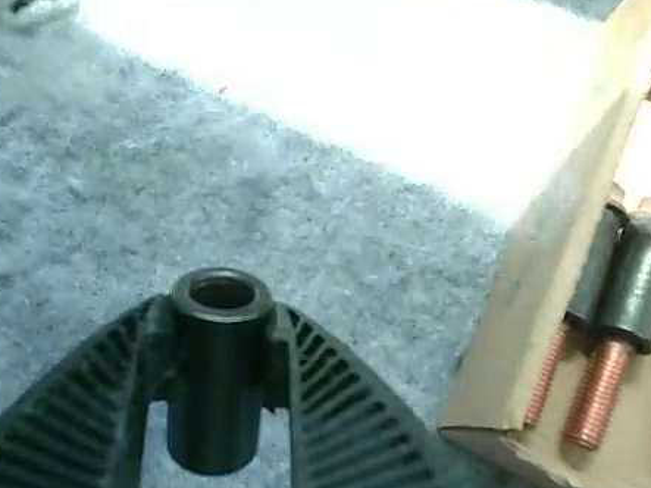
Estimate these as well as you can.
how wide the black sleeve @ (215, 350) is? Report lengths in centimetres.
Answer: 1.5 cm.
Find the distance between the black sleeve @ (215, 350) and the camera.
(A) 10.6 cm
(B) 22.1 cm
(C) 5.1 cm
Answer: A
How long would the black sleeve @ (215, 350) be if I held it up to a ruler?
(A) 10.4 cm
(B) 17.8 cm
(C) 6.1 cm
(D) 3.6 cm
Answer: D
